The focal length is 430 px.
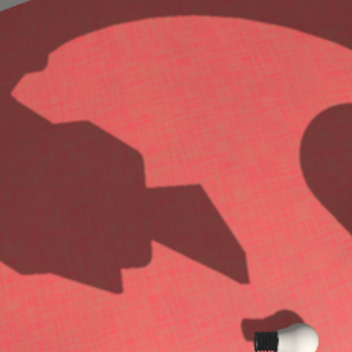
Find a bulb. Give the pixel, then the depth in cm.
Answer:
(289, 341), 21.0 cm

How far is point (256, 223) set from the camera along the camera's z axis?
9.77 inches

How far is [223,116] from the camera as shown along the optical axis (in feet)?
0.884

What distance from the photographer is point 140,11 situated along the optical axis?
0.976 ft

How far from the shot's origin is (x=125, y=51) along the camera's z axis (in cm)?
28.8

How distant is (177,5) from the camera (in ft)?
0.977

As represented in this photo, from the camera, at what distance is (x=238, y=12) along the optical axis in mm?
294

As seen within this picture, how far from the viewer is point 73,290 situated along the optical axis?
0.797ft

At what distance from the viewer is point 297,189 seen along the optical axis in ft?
0.830
